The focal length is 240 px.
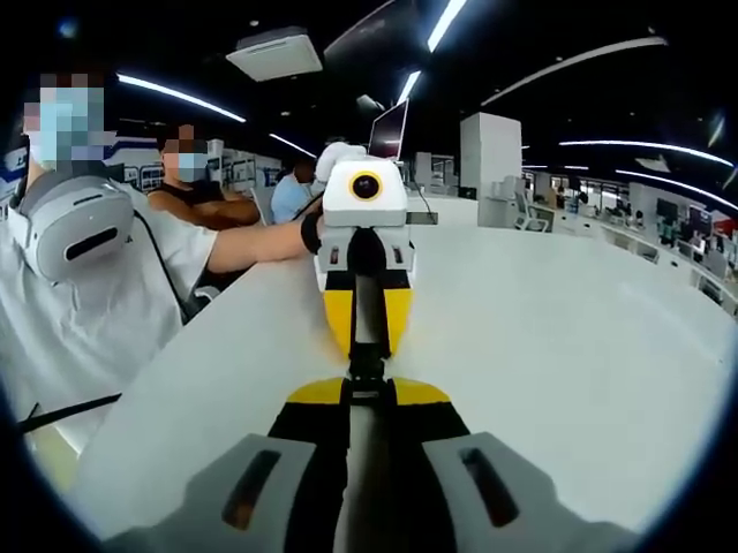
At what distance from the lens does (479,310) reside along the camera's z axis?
0.689 ft

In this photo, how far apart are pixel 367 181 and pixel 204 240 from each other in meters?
0.33

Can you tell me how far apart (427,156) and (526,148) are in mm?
2585

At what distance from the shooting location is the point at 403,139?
711 millimetres

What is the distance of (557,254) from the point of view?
39.5 centimetres

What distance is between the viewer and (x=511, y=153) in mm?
3872

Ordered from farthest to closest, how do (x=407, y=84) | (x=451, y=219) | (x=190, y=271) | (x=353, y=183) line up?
(x=407, y=84) → (x=451, y=219) → (x=190, y=271) → (x=353, y=183)

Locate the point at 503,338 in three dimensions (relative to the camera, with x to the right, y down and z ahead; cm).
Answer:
(10.6, 4.9, 16.6)

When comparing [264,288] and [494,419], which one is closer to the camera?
[494,419]

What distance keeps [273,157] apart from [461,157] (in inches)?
194.59

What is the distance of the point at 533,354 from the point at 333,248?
183mm

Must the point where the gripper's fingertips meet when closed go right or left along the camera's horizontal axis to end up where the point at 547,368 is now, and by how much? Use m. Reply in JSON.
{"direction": "right", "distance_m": 0.113}

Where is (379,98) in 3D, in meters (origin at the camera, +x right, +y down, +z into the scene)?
(0.229, -3.358, 3.735)

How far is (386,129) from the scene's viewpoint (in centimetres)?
81.2

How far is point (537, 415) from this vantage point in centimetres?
9.3

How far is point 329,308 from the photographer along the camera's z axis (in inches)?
6.59

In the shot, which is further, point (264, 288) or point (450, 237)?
point (450, 237)

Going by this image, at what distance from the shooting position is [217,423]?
95 millimetres

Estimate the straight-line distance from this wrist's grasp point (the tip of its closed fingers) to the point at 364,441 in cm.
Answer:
4.2

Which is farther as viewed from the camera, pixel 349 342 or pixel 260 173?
pixel 260 173

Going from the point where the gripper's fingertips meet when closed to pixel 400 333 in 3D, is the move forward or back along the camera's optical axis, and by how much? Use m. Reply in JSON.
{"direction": "forward", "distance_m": 0.031}

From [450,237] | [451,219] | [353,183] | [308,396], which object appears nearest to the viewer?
[308,396]

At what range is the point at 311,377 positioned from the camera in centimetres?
13.8

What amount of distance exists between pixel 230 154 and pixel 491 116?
600.8 cm

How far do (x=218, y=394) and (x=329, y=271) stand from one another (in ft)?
0.41

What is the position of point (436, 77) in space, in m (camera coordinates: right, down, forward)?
(1.099, -3.170, 2.832)

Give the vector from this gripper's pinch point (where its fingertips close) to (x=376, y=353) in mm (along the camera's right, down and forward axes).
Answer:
(-6, -5, 25)
